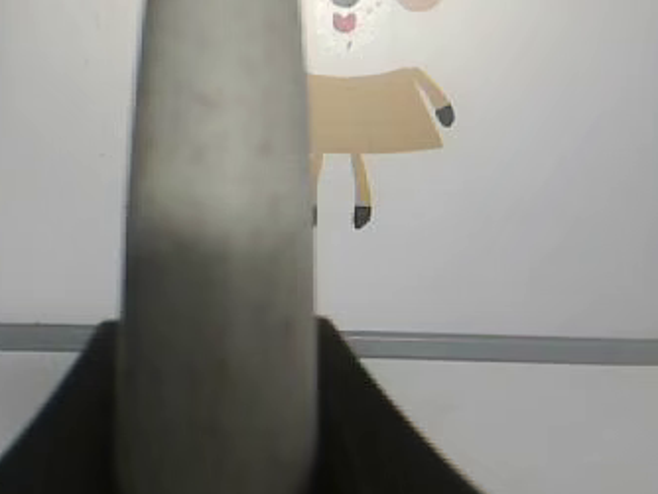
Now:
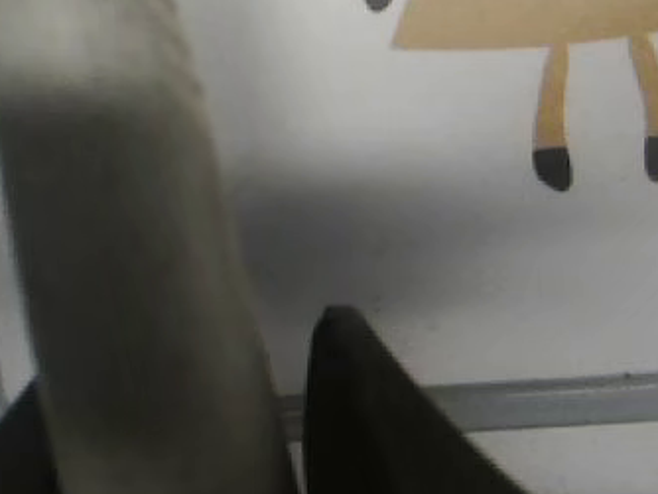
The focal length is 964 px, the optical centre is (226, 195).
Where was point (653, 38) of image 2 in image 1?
[363, 156]
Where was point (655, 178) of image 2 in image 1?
[357, 226]
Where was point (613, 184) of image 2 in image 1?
[337, 227]
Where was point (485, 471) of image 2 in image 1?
on the gripper
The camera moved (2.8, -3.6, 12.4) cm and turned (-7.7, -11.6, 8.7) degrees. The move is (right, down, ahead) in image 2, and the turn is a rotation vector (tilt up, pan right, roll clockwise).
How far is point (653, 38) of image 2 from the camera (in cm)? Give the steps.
Match in image 1: (363, 156)
Lens distortion: small
With the camera's turn undone = (363, 156) rotated by (7.7, 11.6, -8.7) degrees = (556, -18)
Parallax in x = 556 − 653 = -97 px
Pixels from centre = 556 − 226 = 330 px
Depth = (focal length × move right − pixels from centre × move ahead) ÷ parallax = (964 × 2.8 − 330 × 12.4) ÷ (-97) = (2699.2 − 4092) ÷ (-97) = -1392.8 ÷ (-97) = 14.4 cm
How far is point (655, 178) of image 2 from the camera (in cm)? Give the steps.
Match in image 1: (357, 226)
Lens distortion: small
With the camera's turn undone = (357, 226) rotated by (7.7, 11.6, -8.7) degrees = (559, 58)
Parallax in y = 58 − 178 = -120 px
Pixels from centre = 58 − 195 = -137 px
Depth = (focal length × move down − pixels from centre × move ahead) ÷ parallax = (964 × (-3.6) − (-137) × 12.4) ÷ (-120) = (-3470.4 − (-1698.8)) ÷ (-120) = -1771.6 ÷ (-120) = 14.8 cm
